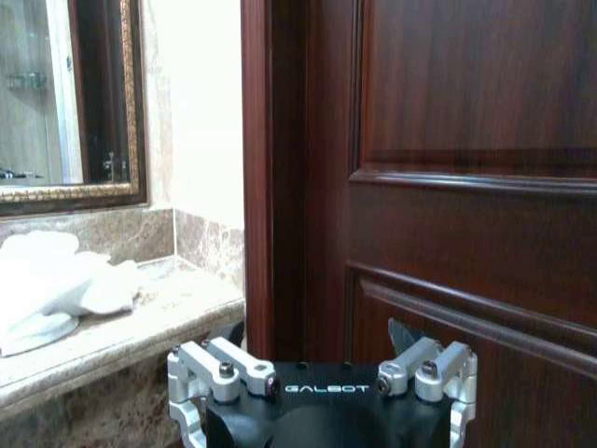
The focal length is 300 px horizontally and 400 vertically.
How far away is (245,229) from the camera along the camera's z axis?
0.67m

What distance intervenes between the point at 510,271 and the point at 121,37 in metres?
0.94

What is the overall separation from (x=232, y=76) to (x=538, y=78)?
577mm

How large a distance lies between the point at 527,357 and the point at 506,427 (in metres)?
0.09

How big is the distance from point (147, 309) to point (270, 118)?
1.272 feet

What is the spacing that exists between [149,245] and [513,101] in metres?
0.89

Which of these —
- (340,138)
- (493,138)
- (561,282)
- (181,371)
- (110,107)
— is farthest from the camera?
(110,107)

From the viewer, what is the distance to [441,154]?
485 mm

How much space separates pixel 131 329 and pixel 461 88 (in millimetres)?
638

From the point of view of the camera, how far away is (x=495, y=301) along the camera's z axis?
1.460ft

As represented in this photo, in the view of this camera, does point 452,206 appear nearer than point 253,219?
Yes

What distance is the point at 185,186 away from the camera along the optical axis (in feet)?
2.94

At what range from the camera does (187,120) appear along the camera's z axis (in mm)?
870

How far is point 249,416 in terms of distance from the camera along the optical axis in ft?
0.37

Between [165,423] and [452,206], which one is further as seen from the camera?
[165,423]

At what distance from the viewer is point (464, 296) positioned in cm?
47.5

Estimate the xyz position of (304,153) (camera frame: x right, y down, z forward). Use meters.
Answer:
(0.007, -0.123, 0.679)

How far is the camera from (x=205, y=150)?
80.8cm

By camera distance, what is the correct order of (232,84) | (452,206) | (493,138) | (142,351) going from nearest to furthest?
(493,138)
(452,206)
(142,351)
(232,84)

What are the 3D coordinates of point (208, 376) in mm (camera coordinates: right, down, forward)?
(-38, 46, 124)

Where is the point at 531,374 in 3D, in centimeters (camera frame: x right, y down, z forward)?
(32.1, 15.5, 42.2)

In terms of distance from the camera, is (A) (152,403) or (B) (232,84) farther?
(B) (232,84)

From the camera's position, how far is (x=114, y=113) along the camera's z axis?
0.80m
